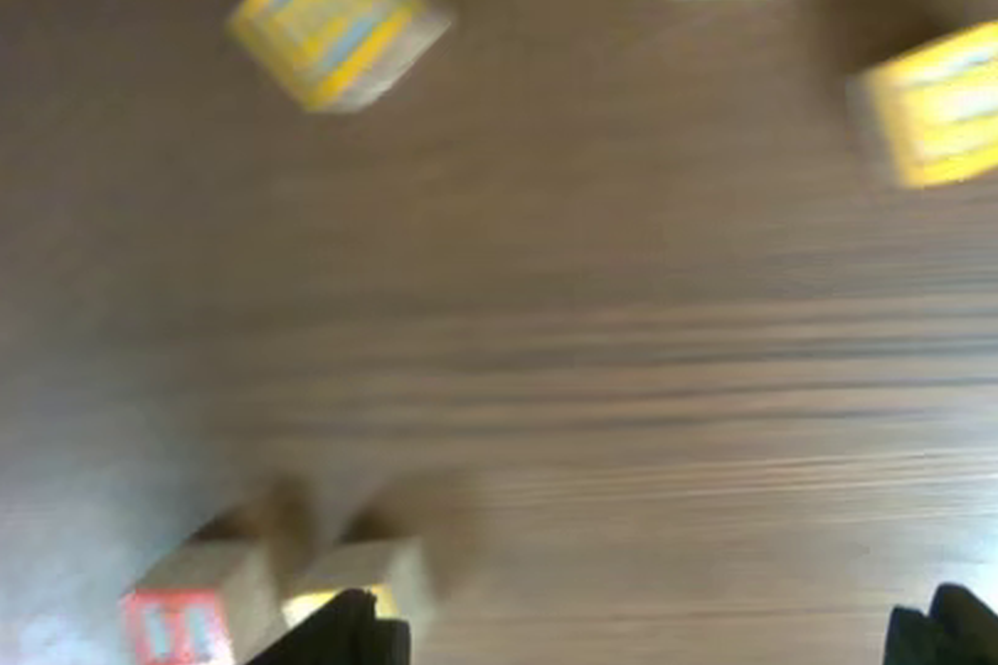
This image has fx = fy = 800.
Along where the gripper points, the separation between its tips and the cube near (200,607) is 11.9 centimeters.
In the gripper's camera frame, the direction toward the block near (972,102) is up.
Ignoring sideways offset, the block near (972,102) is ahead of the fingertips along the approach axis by 12.4 centimeters.
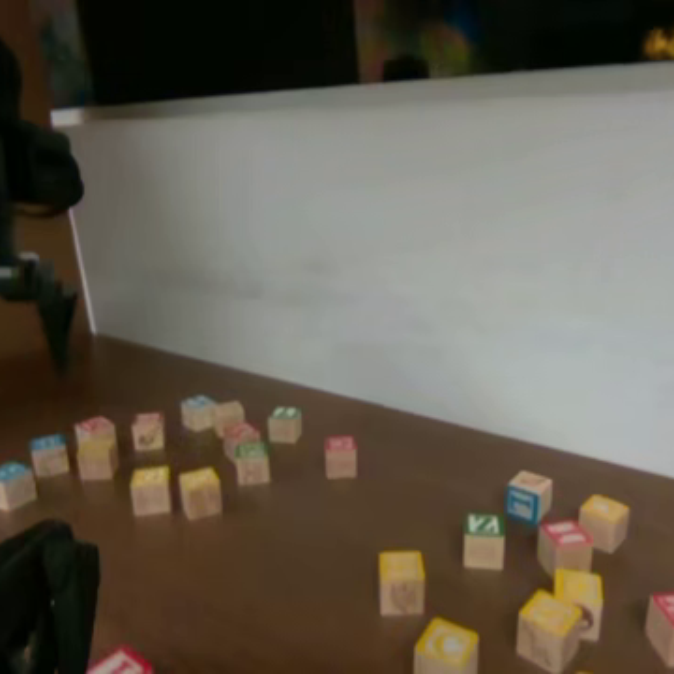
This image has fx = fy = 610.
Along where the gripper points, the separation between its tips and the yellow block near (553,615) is 20.5 centimeters.
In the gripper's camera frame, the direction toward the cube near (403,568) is down.
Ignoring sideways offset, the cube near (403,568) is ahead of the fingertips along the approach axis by 25.1 centimeters.
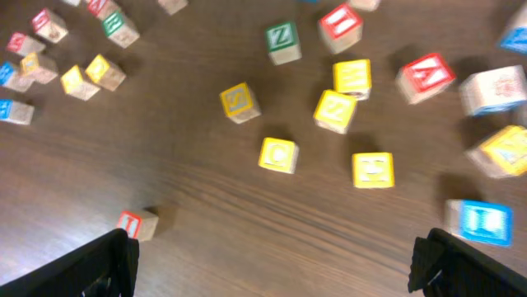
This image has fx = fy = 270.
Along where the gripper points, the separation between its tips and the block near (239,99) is 21.6 centimeters.
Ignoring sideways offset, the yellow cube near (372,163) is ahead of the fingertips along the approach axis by 14.3 centimeters.
